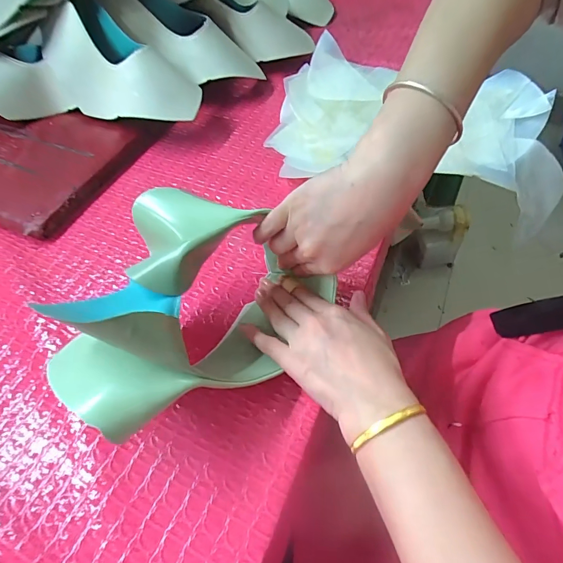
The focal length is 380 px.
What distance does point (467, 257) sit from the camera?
124.6 centimetres

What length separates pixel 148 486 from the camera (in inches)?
10.37

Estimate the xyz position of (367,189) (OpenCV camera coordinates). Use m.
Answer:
(0.054, -0.058, 0.236)

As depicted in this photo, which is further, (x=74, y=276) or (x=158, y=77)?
(x=158, y=77)

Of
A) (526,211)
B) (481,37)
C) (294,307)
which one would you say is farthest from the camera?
(526,211)

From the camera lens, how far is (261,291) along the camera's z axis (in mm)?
338

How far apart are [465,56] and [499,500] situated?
0.345m

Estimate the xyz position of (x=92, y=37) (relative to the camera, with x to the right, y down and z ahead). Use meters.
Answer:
(-0.235, -0.302, 0.466)

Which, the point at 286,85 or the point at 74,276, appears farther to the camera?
the point at 286,85

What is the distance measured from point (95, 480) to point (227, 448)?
0.312ft

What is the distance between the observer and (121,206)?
432 millimetres

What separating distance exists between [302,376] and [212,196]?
25.0 centimetres

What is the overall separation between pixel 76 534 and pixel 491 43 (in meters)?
0.415

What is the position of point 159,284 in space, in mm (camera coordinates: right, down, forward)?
(-85, 2, 262)

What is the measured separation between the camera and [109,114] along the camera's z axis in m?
0.472

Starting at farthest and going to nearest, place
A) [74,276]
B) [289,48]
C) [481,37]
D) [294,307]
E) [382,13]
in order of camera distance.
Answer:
[382,13], [289,48], [74,276], [294,307], [481,37]

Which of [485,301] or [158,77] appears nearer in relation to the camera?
[158,77]

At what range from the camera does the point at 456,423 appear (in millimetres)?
365

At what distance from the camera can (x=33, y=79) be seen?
1.587ft

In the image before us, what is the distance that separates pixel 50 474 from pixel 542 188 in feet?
1.822

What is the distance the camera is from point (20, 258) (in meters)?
0.395

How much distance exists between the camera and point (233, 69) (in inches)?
21.45

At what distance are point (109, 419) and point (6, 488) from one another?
0.431 feet
